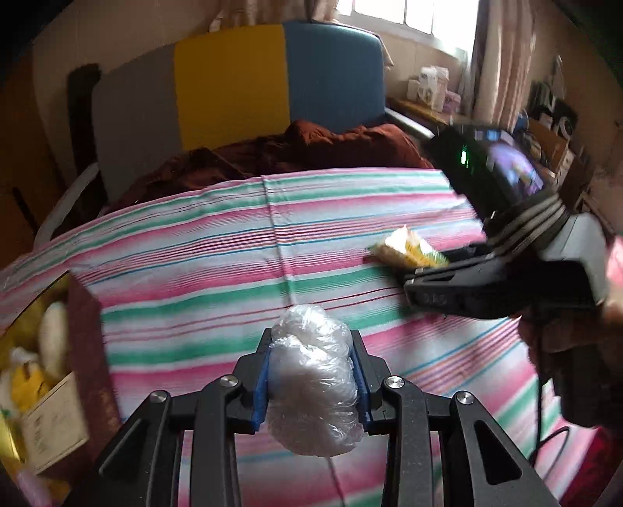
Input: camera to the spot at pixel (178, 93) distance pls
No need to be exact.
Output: roughly 53 cm
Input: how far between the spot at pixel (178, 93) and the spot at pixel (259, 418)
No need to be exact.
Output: roughly 90 cm
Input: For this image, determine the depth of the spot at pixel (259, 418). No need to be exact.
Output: roughly 7 cm
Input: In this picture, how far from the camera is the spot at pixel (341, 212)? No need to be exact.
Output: roughly 28 cm
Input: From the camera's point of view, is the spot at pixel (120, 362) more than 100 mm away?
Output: yep
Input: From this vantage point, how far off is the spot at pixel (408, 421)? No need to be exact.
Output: roughly 6 cm
